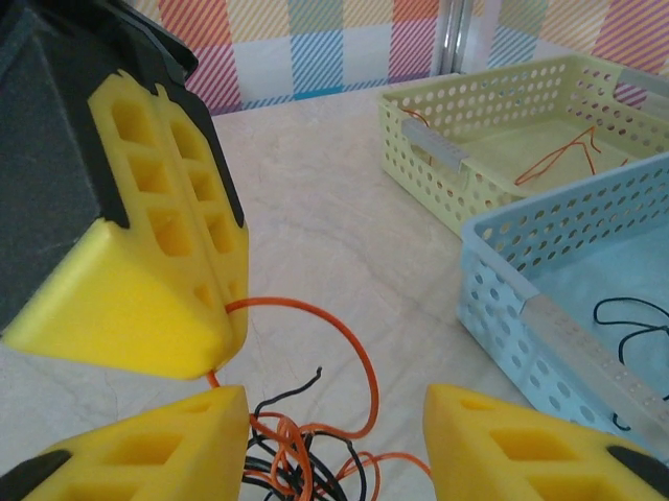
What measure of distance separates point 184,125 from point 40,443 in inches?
9.23

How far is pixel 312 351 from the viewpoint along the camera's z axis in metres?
0.28

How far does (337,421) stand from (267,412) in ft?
0.14

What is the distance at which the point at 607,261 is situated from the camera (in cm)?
33.4

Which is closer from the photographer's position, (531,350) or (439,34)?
(531,350)

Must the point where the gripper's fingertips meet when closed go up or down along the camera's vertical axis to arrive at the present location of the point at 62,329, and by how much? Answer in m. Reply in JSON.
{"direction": "up", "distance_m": 0.021}

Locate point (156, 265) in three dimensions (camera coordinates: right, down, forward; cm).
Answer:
(-3.1, 0.2, 7.4)

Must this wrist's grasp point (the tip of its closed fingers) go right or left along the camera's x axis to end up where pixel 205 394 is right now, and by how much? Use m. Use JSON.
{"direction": "left", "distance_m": 0.028}

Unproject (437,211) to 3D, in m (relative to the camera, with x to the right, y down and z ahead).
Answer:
(0.100, -0.038, 0.379)

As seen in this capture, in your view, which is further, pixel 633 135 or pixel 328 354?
pixel 633 135

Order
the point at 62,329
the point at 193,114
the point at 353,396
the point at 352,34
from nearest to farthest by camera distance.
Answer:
the point at 62,329, the point at 193,114, the point at 353,396, the point at 352,34

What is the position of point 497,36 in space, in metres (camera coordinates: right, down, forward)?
(0.259, -0.334, 0.628)

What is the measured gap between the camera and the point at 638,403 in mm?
161

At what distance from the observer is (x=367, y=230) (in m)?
0.38

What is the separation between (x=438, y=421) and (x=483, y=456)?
0.067ft

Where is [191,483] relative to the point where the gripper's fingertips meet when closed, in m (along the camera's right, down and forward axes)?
(-0.022, -0.001, -0.033)

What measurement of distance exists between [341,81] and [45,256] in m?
0.68

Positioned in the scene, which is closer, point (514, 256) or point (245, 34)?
point (514, 256)

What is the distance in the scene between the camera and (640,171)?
29.4cm

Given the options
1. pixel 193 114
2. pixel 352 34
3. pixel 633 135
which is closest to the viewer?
pixel 193 114

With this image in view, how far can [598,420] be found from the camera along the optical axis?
7.66 inches

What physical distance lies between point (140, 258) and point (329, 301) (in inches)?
9.77

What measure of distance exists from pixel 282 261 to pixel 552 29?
0.49 meters

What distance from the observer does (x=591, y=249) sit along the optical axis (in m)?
0.33

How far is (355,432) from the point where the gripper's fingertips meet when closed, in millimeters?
160

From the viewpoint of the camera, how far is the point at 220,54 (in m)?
0.58

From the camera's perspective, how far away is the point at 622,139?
0.47m
